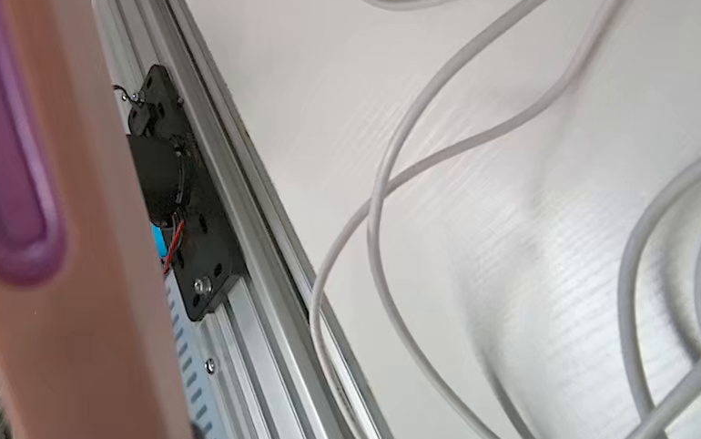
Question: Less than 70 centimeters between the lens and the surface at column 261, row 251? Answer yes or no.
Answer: yes

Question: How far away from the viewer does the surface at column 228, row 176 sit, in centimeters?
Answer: 43.3 centimeters

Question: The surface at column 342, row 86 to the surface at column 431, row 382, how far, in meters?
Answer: 0.149 meters

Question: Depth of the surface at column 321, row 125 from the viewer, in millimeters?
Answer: 371 millimeters

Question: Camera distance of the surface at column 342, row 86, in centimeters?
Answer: 35.9 centimeters

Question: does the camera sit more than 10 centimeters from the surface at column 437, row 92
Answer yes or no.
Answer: yes

